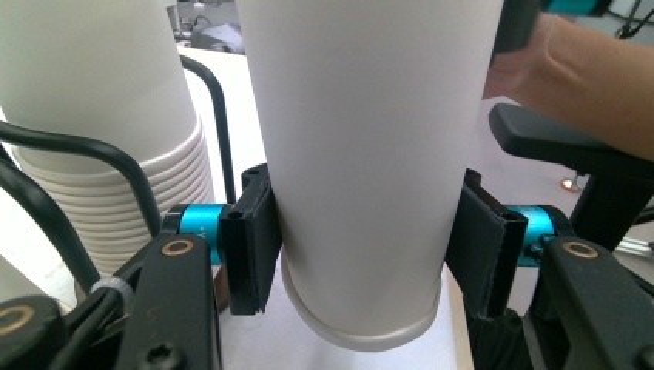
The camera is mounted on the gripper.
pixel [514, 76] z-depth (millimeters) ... 255
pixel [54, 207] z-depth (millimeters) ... 101
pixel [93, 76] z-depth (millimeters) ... 111
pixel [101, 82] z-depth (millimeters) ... 113
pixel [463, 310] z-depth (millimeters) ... 226
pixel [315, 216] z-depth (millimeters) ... 80
